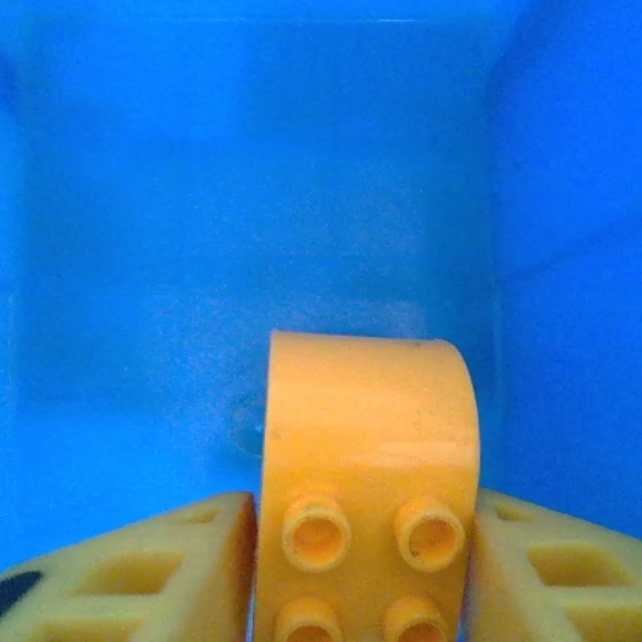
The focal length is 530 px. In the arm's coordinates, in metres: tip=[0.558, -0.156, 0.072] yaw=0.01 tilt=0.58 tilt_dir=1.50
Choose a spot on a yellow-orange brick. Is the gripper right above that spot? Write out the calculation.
Yellow-orange brick: at (365, 430)
Where the gripper would land: (352, 519)
Error right in the picture ≈ 0.001 m
Error up in the picture ≈ 0.017 m
Picture right, in the arm's axes = (cos(yaw), sin(yaw)) = (cos(0.01), sin(0.01)) = (1.000, 0.010)
Picture up, in the arm's axes = (-sin(yaw), cos(yaw)) = (-0.010, 1.000)
Move = error right × picture right + error up × picture up = 0.001 × (1.000, 0.010) + 0.017 × (-0.010, 1.000) = (0.001, 0.017) m
Target = tip + move = (0.558, -0.156) + (0.001, 0.017) = (0.559, -0.139) m
Length of the move = √(0.001² + 0.017²) = 0.017 m
Lined up (within 0.02 m)? 0.017 < 0.02, so yes
